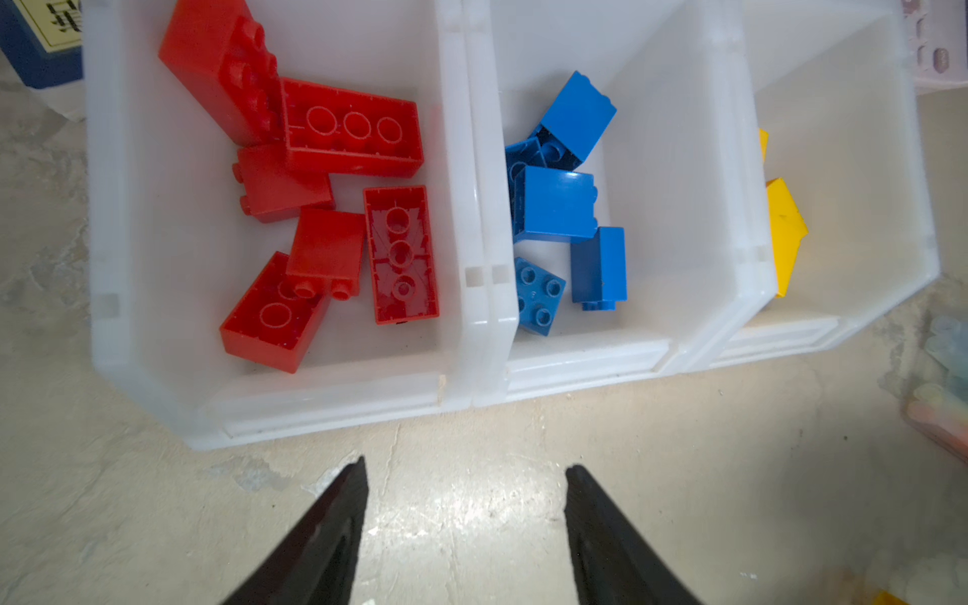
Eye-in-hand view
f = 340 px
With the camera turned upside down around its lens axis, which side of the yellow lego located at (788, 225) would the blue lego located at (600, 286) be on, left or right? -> right
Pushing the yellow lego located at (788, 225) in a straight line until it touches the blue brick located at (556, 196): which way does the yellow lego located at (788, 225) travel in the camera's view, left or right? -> left
